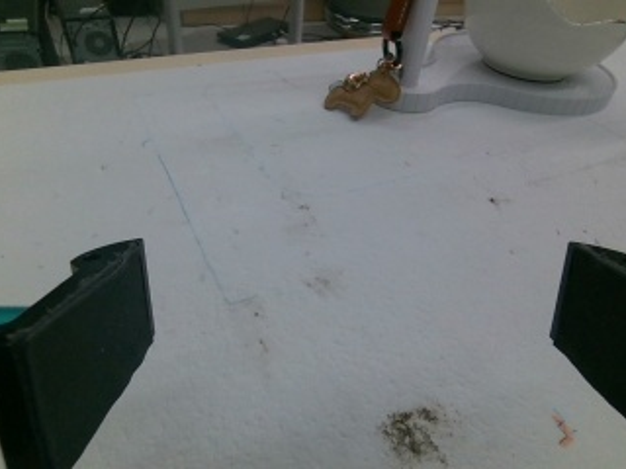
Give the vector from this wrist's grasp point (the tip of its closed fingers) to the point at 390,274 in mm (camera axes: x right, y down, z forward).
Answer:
(29, 12, 92)

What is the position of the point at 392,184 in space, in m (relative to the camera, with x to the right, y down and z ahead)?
(0.048, -0.030, 0.260)

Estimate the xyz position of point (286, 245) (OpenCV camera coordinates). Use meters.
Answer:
(-0.013, 0.005, 0.214)

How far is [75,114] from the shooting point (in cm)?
29.3

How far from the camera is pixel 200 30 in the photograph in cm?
229.4

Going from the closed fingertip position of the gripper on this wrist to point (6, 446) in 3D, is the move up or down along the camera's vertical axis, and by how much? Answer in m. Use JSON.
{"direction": "down", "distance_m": 0.021}

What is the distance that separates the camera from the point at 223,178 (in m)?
0.251

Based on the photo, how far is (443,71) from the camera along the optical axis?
37.1 cm

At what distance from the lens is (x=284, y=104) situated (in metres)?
0.328

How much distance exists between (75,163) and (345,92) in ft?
0.635

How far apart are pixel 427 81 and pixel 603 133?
14.5 centimetres

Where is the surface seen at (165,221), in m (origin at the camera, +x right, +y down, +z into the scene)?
(-0.077, -0.007, 0.220)

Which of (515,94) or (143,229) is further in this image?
(515,94)

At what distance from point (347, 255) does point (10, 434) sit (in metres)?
0.168

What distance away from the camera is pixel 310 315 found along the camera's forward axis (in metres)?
0.184

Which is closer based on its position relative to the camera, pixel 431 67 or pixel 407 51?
pixel 407 51

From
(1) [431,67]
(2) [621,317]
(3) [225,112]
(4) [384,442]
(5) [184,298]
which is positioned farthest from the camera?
(1) [431,67]

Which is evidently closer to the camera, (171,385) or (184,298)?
(171,385)

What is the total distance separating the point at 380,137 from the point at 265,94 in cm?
10.3

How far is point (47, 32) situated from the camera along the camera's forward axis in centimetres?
134.0

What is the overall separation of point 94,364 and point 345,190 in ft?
0.643

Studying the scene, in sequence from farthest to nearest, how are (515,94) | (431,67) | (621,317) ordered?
(431,67) → (515,94) → (621,317)

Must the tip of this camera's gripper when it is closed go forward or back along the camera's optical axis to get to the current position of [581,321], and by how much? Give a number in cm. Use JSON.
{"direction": "back", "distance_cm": 2.9}

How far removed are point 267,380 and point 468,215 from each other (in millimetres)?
150

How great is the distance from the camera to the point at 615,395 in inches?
3.00

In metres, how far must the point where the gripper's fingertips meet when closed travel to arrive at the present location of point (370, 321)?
0.078

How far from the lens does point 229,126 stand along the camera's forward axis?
0.298 metres
